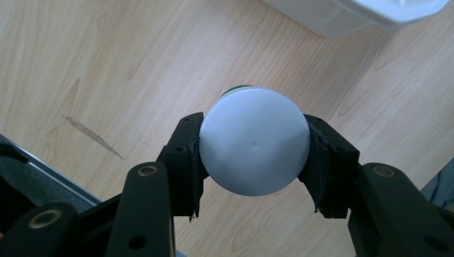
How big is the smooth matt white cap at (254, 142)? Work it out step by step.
True span ≈ 4.3 cm
Edges: (254, 87), (254, 195)
Span in pixels = 195 - 87 = 108 px
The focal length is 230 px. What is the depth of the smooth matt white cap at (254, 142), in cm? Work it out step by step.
Depth = focal length * true span / span in pixels = 230 * 4.3 / 108 = 9.2 cm
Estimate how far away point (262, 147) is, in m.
0.090
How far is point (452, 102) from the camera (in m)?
0.237
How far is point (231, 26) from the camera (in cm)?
24.6
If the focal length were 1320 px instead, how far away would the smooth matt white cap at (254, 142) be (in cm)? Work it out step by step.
Depth = focal length * true span / span in pixels = 1320 * 4.3 / 108 = 52.6 cm
